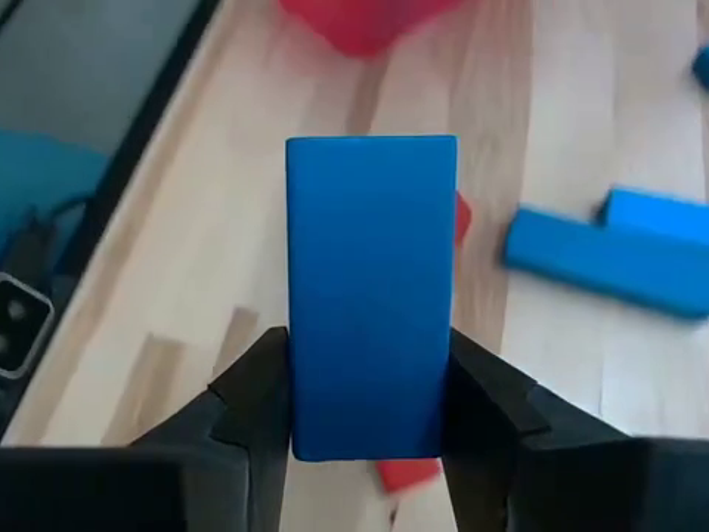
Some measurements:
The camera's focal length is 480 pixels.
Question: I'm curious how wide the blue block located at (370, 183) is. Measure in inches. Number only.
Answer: 1.1

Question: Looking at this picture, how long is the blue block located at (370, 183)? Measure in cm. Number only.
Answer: 5.9

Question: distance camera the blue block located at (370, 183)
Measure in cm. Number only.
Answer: 8.2

